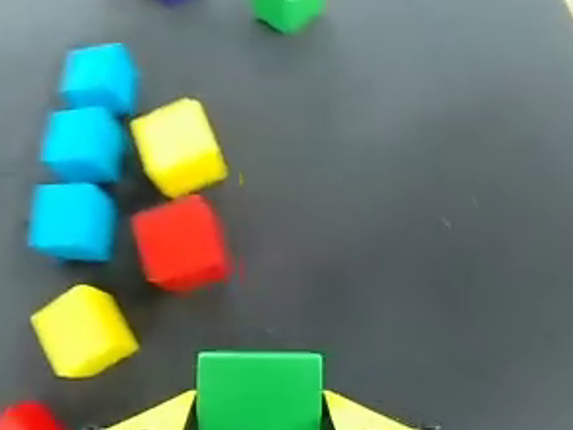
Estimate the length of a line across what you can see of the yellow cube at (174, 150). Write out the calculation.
Physical size: about 3.4 cm
Edge pixels: (144, 163), (213, 134)
Apparent size = sqrt((213 - 144)^2 + (163 - 134)^2) = 75 px
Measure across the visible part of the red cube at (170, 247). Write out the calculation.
Physical size: about 3.5 cm
Edge pixels: (141, 257), (220, 233)
Apparent size = sqrt((220 - 141)^2 + (257 - 233)^2) = 83 px
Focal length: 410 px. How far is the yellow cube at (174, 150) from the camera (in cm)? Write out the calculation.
Depth = focal length * physical size / apparent size = 410 * 3.4 / 75 = 18.6 cm
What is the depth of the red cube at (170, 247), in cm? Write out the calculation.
Depth = focal length * physical size / apparent size = 410 * 3.5 / 83 = 17.3 cm
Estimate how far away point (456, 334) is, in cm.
17.9
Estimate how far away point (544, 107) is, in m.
0.21
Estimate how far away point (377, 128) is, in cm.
21.1
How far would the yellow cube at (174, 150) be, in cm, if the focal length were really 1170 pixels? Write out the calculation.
Depth = focal length * physical size / apparent size = 1170 * 3.4 / 75 = 53.0 cm
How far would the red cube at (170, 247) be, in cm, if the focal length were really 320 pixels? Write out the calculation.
Depth = focal length * physical size / apparent size = 320 * 3.5 / 83 = 13.5 cm
